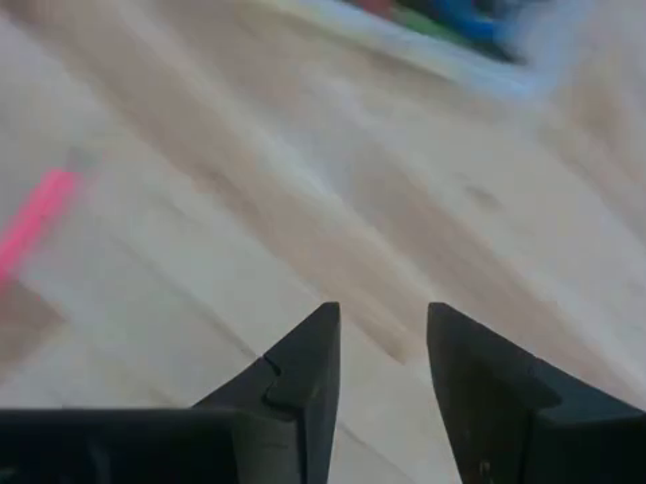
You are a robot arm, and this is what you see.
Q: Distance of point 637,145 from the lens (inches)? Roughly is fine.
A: 10 inches.
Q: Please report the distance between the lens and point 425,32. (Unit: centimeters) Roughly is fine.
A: 23 centimeters.
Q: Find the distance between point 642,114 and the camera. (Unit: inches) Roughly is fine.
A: 10 inches.
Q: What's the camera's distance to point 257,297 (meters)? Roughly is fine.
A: 0.23 meters.
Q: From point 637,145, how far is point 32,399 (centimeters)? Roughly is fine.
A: 36 centimeters.
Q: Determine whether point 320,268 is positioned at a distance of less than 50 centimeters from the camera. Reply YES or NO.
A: YES.
